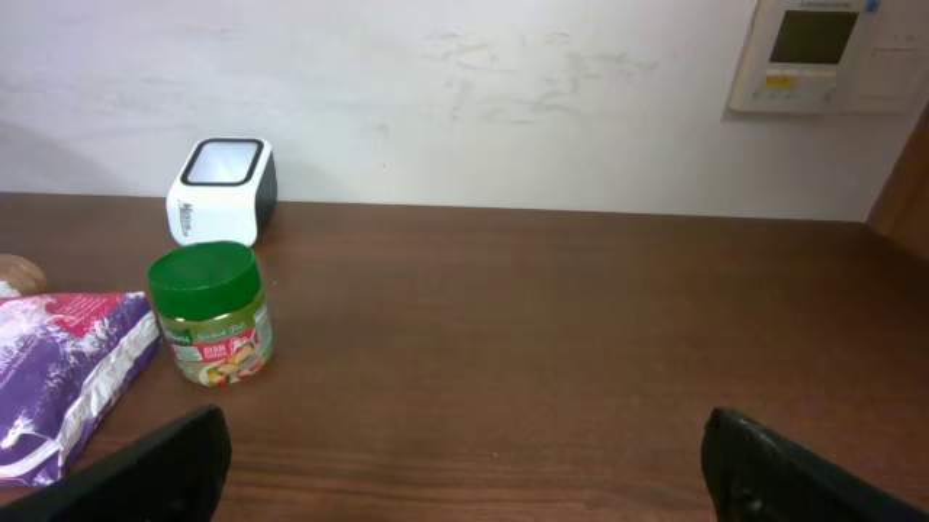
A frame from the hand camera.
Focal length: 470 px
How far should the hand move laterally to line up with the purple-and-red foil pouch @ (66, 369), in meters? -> Looks like 0.232 m to the left.
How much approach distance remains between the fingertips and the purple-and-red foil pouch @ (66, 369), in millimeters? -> 148 mm more.
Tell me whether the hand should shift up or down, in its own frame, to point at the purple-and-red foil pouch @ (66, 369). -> Move down.
